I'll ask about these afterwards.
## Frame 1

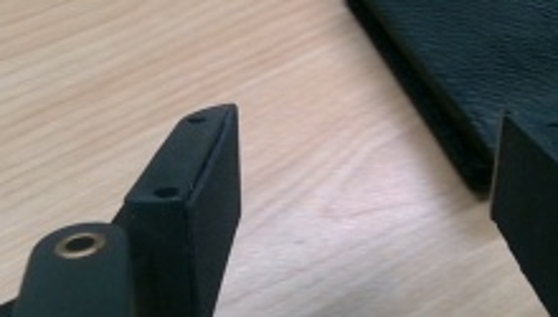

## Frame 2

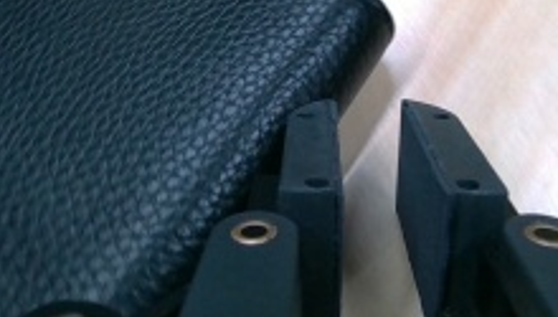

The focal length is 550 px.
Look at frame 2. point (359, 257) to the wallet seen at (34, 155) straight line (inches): 2.4
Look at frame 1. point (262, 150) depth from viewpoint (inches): 6.2
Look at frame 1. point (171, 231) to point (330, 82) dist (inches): 4.2
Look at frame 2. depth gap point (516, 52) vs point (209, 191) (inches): 1.5
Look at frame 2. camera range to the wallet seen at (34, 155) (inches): 3.7
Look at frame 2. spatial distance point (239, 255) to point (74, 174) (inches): 1.5
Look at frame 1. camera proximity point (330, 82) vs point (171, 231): point (171, 231)
